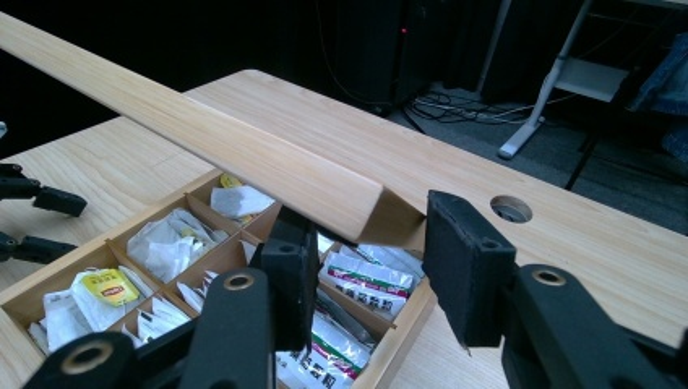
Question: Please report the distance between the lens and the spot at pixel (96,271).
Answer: Approx. 25.2 centimetres

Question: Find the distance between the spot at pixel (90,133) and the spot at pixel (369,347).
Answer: Approx. 50.6 centimetres

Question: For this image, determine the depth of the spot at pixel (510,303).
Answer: Approx. 7.0 centimetres

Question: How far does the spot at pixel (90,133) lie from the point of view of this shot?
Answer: Approx. 49.7 centimetres

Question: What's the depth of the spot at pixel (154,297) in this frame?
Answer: Approx. 22.8 centimetres

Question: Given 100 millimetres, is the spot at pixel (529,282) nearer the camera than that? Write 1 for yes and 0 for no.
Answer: 1

